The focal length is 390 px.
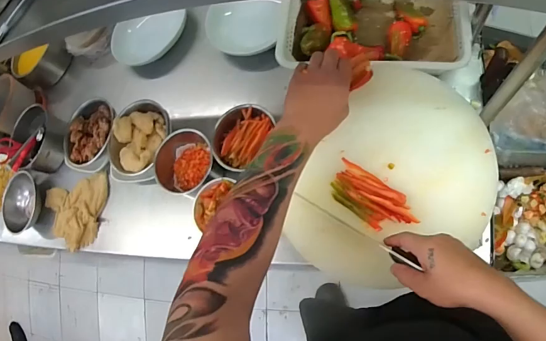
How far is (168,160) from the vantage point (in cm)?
75.2

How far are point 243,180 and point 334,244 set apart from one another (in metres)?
1.078

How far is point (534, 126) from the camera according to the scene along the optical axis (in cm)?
82.2

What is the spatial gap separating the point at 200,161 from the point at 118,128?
0.672 ft

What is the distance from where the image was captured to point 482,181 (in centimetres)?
53.6

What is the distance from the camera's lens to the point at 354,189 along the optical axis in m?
0.581

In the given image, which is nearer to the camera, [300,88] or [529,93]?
[300,88]

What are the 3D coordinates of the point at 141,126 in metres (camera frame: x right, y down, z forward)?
(-0.276, -0.092, 0.771)

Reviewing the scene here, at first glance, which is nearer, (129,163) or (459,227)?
(459,227)

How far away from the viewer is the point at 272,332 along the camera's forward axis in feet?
4.644

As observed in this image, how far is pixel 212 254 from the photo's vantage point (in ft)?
1.306

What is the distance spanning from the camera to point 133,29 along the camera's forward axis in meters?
0.858

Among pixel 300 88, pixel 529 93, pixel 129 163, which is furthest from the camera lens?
pixel 529 93

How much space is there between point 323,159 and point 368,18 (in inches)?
13.63

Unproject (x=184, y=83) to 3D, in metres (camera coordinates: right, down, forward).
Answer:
(-0.212, -0.198, 0.869)

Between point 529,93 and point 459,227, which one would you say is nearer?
point 459,227

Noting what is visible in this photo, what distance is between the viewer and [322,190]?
1.962ft

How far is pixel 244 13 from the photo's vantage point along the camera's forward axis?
2.526 feet

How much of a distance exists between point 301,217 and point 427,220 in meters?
0.930

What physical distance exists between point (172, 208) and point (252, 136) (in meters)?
0.251

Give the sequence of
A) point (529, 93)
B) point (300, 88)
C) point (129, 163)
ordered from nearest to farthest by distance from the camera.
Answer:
point (300, 88) < point (129, 163) < point (529, 93)

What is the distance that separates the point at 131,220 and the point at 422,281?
2.069 ft

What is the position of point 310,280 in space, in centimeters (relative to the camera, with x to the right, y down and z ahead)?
(13.8, 42.9, 148.2)
